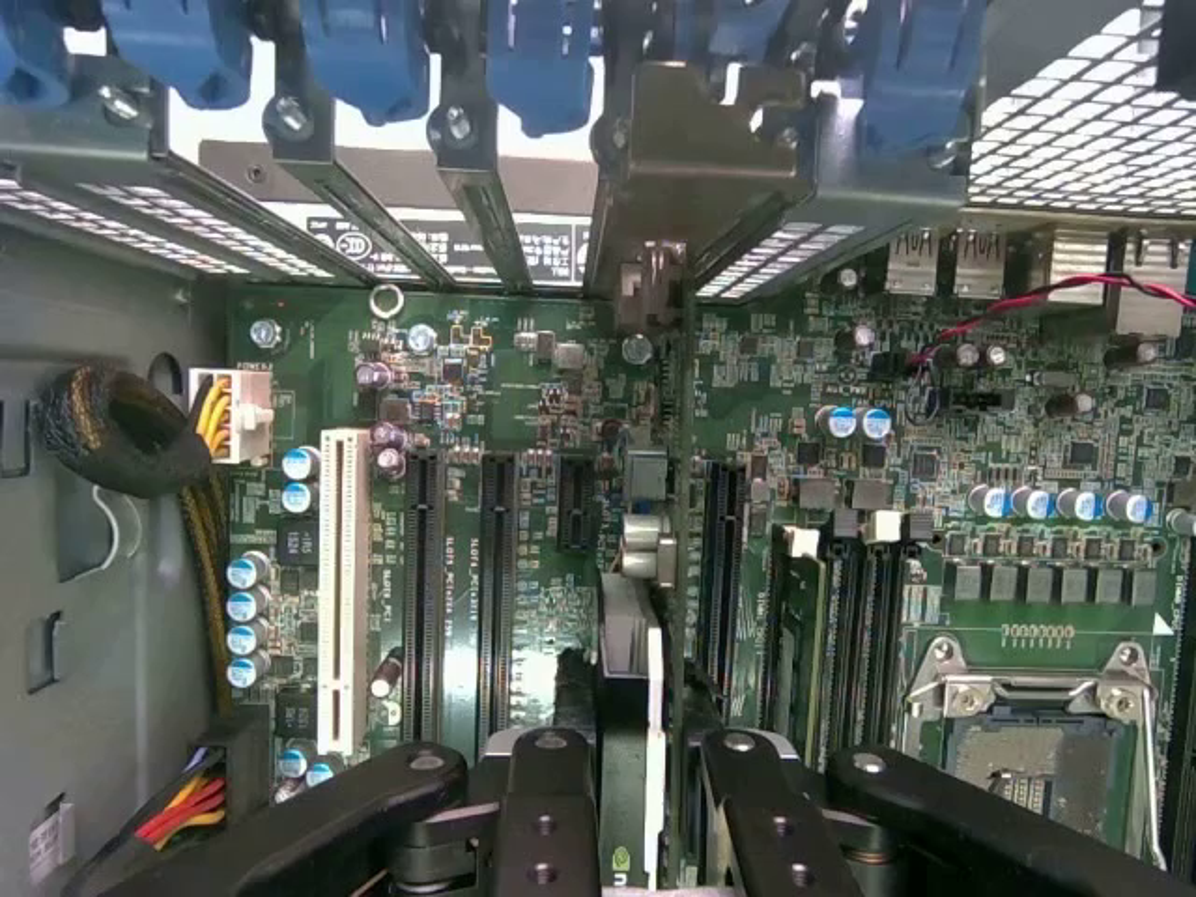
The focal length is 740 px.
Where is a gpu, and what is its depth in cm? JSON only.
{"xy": [632, 729], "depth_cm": 12.7}
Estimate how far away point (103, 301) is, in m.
0.155
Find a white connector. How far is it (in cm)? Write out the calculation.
Pixel: (341, 578)
Opposite edges: (342, 755), (345, 428)
Span in the image = sqrt((345 - 342)^2 + (755 - 428)^2) = 327 px
True span ≈ 8.7 cm
Distance = focal length * true span / span in the image = 740 * 8.7 / 327 = 19.7 cm
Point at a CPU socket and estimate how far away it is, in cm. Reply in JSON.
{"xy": [1039, 729], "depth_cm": 21.3}
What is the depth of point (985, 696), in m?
0.211
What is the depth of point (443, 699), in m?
0.206
